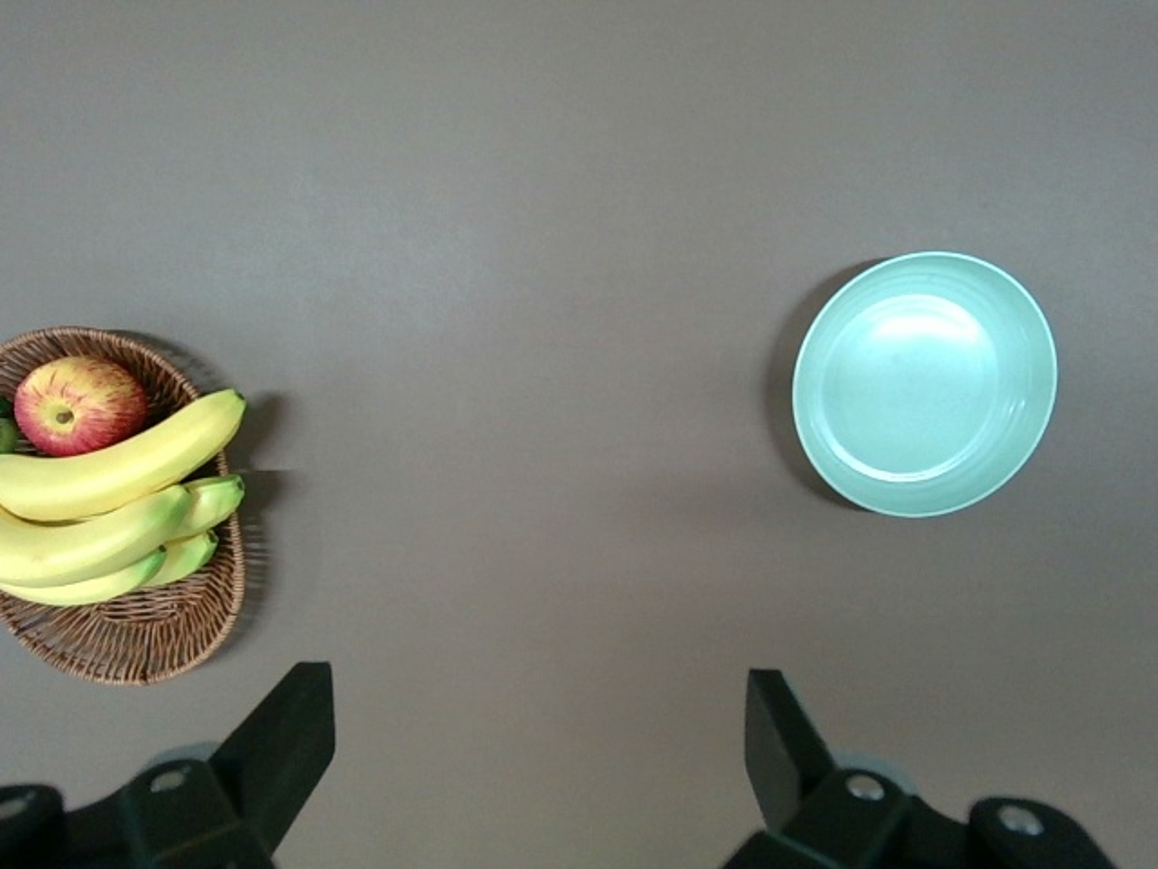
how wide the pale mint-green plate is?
roughly 195 mm
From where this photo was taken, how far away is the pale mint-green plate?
Maybe 537 mm.
